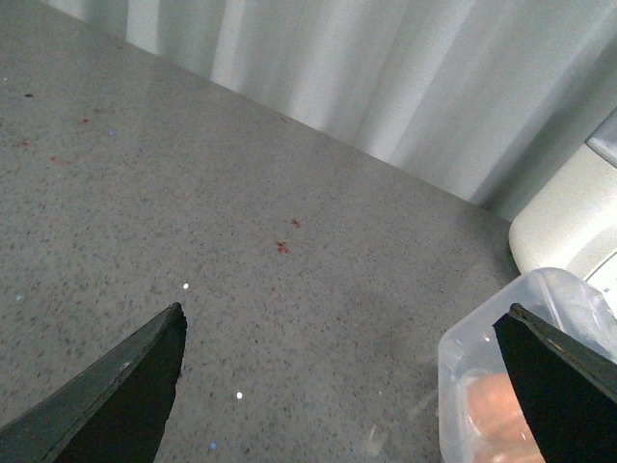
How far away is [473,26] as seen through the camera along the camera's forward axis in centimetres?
52.1

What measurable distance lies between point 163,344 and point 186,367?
0.518ft

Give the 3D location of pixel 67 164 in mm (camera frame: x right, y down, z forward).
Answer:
(-215, -65, 341)

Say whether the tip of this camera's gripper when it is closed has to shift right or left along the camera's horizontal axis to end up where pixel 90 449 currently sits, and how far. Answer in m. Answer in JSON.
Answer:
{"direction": "left", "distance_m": 0.045}

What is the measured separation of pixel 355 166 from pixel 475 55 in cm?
22.8

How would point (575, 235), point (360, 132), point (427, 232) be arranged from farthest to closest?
point (360, 132) > point (427, 232) > point (575, 235)

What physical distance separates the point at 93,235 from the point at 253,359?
152mm

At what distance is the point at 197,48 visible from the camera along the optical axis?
2.076ft

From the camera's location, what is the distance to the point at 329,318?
0.306m

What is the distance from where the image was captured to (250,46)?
613 millimetres

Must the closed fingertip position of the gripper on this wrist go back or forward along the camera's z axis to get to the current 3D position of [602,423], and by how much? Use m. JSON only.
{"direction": "back", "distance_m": 0.032}

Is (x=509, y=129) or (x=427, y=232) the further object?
(x=509, y=129)

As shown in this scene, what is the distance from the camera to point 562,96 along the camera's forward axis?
540mm

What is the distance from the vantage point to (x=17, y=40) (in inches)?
20.39

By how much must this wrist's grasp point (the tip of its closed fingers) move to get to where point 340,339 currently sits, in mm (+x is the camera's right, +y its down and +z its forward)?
(16, 55, 190)

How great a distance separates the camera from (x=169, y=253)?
29.8 cm

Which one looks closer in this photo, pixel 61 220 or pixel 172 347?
pixel 172 347

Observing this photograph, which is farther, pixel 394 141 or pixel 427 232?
pixel 394 141

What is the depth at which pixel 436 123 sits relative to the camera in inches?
23.64

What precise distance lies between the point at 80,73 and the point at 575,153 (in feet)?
2.088

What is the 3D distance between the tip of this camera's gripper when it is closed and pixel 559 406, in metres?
0.051

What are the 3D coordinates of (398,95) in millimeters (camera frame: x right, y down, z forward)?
(140, -219, 591)

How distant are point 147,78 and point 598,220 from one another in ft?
1.996

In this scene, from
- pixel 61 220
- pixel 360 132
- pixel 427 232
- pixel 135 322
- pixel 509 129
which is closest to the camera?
pixel 135 322

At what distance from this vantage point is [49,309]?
0.741 feet

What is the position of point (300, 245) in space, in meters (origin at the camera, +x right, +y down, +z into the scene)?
(-0.007, 0.008, 0.371)

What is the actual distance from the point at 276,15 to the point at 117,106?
0.282m
